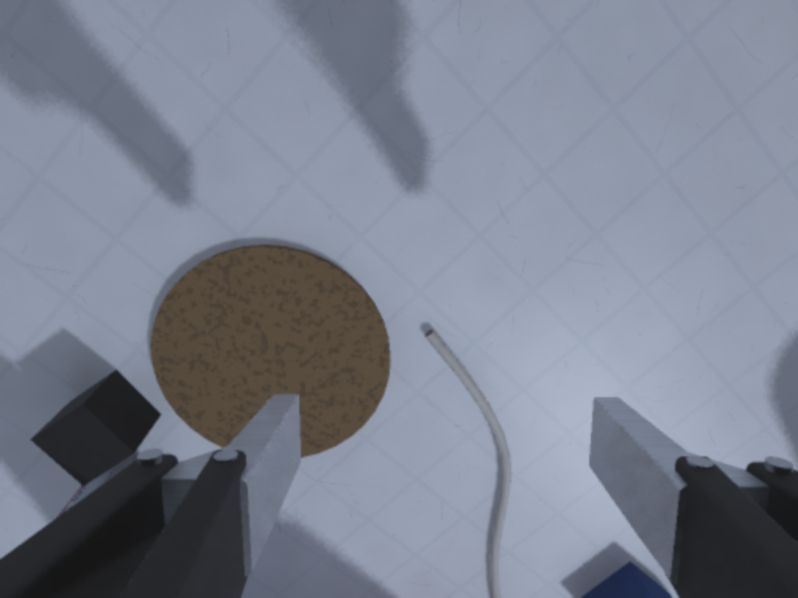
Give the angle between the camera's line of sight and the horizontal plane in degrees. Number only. 70
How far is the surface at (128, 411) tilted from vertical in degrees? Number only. 0
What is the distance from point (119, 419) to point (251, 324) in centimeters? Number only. 6
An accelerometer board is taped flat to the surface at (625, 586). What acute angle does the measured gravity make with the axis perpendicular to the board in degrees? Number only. 90
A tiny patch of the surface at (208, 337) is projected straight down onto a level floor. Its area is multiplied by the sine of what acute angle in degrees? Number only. 90
